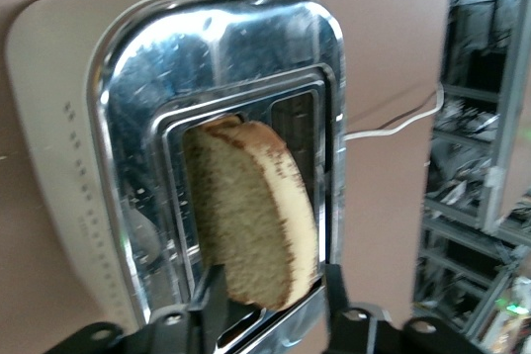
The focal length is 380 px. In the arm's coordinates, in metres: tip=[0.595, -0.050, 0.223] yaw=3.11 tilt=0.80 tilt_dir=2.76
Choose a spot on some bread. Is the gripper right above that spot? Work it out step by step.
Bread: pixel (254, 221)
Where the gripper would land: (232, 253)
Offset right in the picture ≈ 0.005 m
Offset up in the picture ≈ 0.020 m
Picture right, in the arm's axes = (cos(yaw), sin(yaw)) = (cos(3.11), sin(3.11)) = (-1.000, 0.032)
Picture up, in the arm's axes = (-sin(yaw), cos(yaw)) = (-0.032, -1.000)
Move = offset right × picture right + offset up × picture up = 0.005 × (-1.000, 0.032) + 0.020 × (-0.032, -1.000) = (-0.006, -0.020) m
Goal = tip + move = (0.595, -0.050) + (-0.006, -0.020) = (0.589, -0.070) m
Length of the move = √((-0.006)² + (-0.020)²) = 0.021 m
Lined up (within 0.02 m)? 0.021 ≥ 0.02, so no
